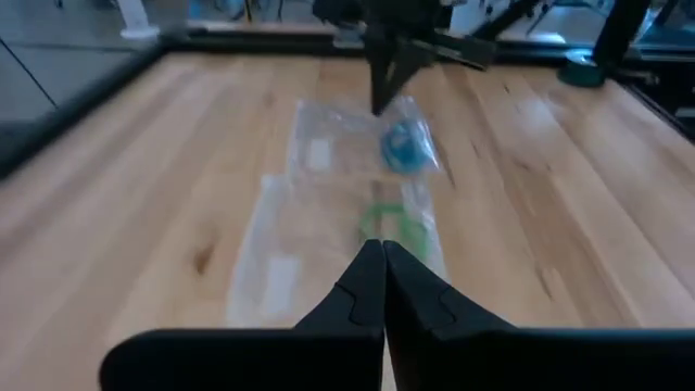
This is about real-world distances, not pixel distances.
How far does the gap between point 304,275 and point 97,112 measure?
14.49 inches

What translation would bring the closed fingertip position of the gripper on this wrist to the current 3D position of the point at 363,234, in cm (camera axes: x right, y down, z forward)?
(0.0, 1.0, 17.9)

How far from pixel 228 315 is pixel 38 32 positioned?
3893mm

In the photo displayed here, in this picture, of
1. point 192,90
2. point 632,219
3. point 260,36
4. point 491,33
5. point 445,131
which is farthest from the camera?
point 260,36

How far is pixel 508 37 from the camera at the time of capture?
2.076ft

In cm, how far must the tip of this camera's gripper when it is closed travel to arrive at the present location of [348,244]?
17.1

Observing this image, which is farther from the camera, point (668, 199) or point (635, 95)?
point (635, 95)

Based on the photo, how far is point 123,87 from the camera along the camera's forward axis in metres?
0.485

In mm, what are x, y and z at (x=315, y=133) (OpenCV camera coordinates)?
(-40, -76, 405)

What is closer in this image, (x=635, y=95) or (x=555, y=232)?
(x=555, y=232)

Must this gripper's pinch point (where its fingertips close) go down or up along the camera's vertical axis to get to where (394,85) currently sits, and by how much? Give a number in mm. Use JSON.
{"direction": "up", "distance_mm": 135}

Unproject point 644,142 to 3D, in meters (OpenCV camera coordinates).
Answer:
(0.342, -0.065, 0.404)

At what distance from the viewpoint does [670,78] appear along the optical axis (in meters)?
0.562

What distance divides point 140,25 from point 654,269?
360.9cm

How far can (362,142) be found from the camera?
0.391m

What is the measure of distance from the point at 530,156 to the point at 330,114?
0.769 feet

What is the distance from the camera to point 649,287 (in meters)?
0.255

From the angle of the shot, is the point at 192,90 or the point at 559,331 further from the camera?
the point at 192,90

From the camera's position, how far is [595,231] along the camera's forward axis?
0.296 m

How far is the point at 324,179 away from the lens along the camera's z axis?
0.341m

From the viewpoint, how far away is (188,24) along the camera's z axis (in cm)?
65.1

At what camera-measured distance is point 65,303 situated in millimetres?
233

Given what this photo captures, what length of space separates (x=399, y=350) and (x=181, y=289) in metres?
0.210

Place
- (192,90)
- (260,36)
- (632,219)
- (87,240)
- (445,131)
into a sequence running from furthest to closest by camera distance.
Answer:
(260,36) > (192,90) > (445,131) > (632,219) > (87,240)

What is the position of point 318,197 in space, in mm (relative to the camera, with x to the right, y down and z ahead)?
(-29, -2, 321)

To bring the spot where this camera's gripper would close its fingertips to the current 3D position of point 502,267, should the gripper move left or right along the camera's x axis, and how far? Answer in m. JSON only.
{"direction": "right", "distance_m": 0.105}

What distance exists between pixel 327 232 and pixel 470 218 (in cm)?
12.5
